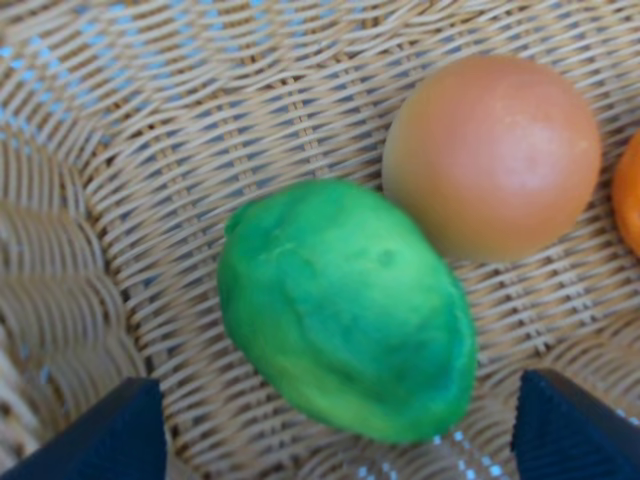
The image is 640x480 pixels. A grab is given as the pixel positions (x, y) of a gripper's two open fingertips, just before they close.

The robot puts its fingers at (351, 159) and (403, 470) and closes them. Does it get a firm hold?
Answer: Yes

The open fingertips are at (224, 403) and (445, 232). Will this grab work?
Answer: Yes

